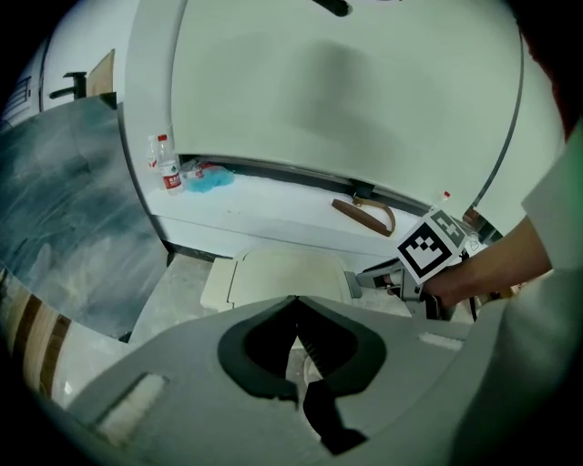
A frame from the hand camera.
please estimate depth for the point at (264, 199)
about 48.4 centimeters
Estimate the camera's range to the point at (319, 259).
about 30.9 centimeters
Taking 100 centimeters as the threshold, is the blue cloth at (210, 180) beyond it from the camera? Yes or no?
no
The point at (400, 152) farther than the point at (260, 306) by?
about 32.6 centimeters
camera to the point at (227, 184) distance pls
about 52.6 centimeters
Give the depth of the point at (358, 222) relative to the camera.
about 47.2 centimeters
